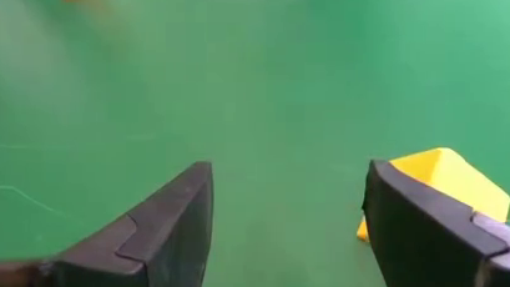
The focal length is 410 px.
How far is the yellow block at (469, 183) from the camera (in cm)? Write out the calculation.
True size ≈ 3.3 cm
Edges: (412, 154), (509, 203)
Apparent size = √((509 - 412)² + (203 - 154)²) = 109 px
Distance from the camera = focal length × true size / apparent size = 410 × 3.3 / 109 = 12.4 cm
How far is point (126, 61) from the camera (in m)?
0.24
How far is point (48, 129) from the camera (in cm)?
22.7
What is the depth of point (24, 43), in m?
0.30
